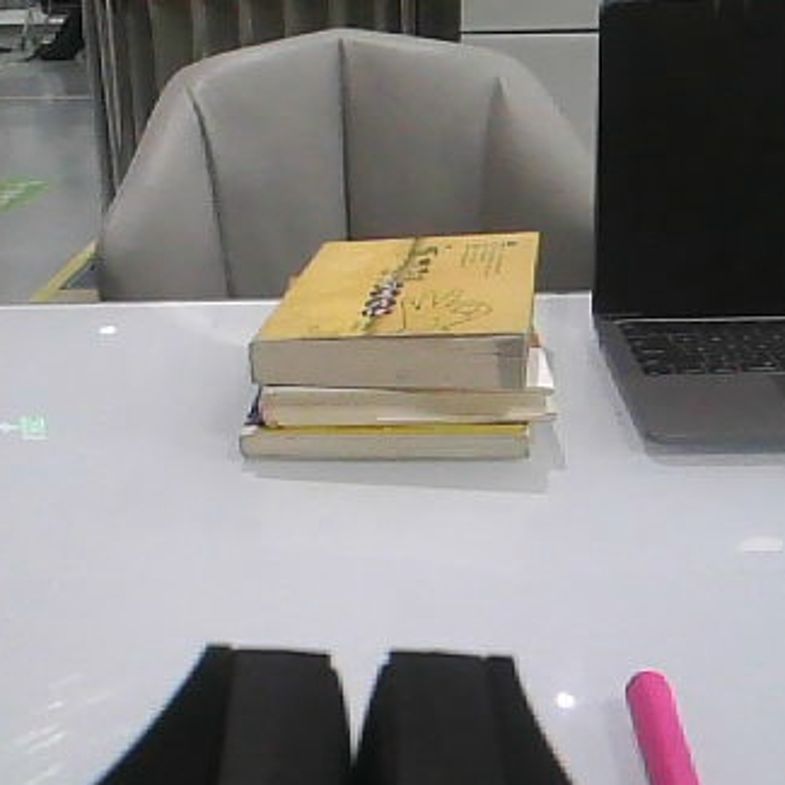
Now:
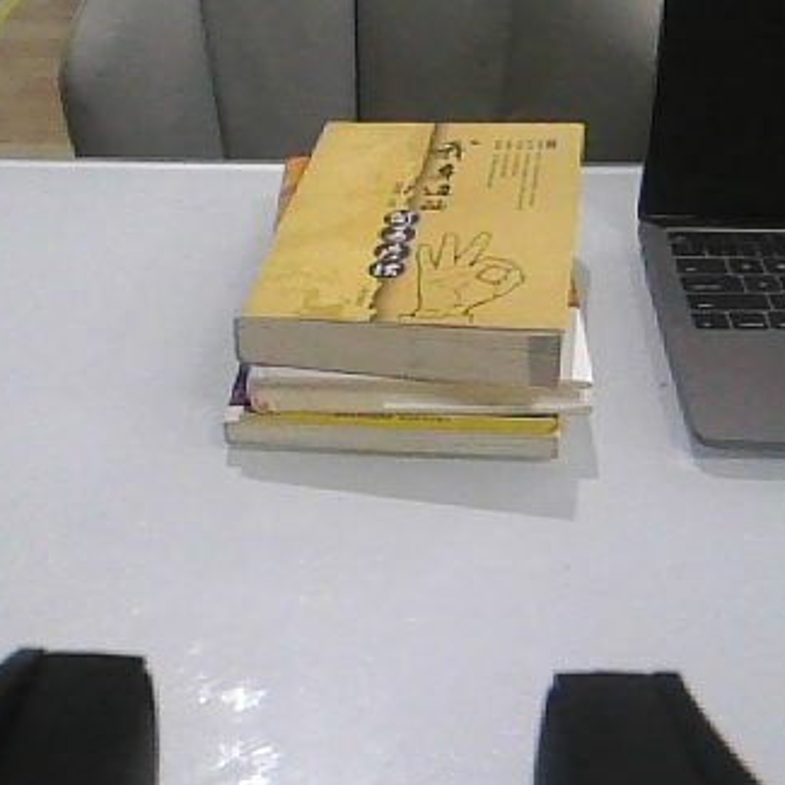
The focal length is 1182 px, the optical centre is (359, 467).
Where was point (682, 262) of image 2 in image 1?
[631, 339]
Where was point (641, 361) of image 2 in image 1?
[599, 401]
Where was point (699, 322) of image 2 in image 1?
[647, 371]
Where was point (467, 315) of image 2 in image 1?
[445, 329]
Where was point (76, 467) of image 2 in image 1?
[111, 477]
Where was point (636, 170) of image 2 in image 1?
[587, 293]
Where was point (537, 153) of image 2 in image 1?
[500, 248]
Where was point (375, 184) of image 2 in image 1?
[365, 271]
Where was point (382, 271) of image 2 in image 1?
[373, 313]
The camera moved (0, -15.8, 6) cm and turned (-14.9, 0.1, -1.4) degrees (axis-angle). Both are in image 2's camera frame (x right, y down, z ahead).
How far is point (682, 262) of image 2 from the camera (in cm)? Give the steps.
In image 1: (631, 339)
Lens distortion: small
With the camera's turn undone = (631, 339) rotated by (14.9, -0.1, 1.4) degrees = (654, 19)
Disparity in y = 19 - 262 = -243 px
Pixels from centre = 19 - 467 = -448 px
Depth = (focal length · move down - pixels from centre · move ahead) / disparity = (1182 · (-15.8) - (-448) · 6) / (-243) = (-18675.6 - (-2688)) / (-243) = -15987.6 / (-243) = 65.8 cm
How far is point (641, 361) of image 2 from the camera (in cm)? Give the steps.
In image 1: (599, 401)
Lens distortion: small
With the camera's turn undone = (599, 401) rotated by (14.9, -0.1, 1.4) degrees = (614, 87)
Disparity in y = 87 - 361 = -274 px
Pixels from centre = 87 - 467 = -380 px
Depth = (focal length · move down - pixels from centre · move ahead) / disparity = (1182 · (-15.8) - (-380) · 6) / (-274) = (-18675.6 - (-2280)) / (-274) = -16395.6 / (-274) = 59.8 cm
